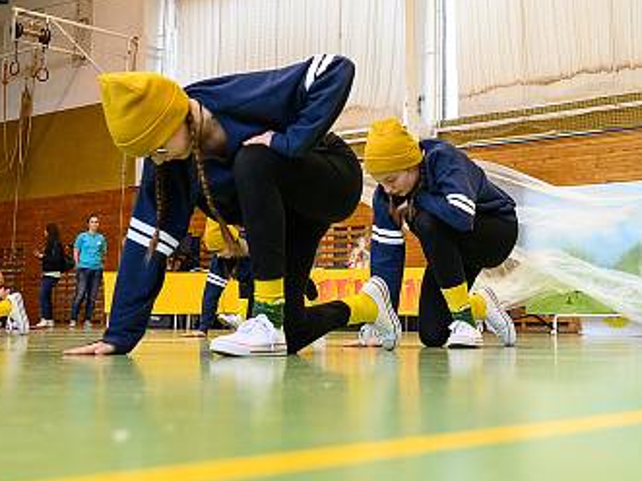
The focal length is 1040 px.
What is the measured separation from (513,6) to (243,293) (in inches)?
218

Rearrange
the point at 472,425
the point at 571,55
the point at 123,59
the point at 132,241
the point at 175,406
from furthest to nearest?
the point at 123,59, the point at 571,55, the point at 132,241, the point at 175,406, the point at 472,425

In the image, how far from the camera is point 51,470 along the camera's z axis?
35.3 inches

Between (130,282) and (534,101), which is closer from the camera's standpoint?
(130,282)

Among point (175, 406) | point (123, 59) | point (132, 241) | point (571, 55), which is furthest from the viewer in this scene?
point (123, 59)

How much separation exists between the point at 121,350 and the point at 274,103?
90 centimetres

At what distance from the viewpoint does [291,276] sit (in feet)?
11.8

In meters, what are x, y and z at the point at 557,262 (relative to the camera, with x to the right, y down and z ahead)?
(1.69, 0.16, 7.38)

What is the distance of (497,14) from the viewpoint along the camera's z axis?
11.7m

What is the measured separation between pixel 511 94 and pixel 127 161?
5.77 m

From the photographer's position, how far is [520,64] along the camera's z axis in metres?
11.5

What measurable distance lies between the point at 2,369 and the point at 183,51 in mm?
13311

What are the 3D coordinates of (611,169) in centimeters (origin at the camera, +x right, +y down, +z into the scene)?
(305, -74, 1071)

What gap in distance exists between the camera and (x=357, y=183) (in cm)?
354

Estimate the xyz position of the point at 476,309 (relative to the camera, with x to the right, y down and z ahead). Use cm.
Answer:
(78, 34, 525)

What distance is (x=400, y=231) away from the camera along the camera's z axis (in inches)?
185

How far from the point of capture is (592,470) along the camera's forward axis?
2.90 feet

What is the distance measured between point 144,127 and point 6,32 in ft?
49.6

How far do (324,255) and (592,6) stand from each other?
14.6 feet

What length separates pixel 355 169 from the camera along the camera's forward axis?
352 centimetres

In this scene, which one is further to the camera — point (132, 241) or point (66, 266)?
point (66, 266)

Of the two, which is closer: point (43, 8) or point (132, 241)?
point (132, 241)

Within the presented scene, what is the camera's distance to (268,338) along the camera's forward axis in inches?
124
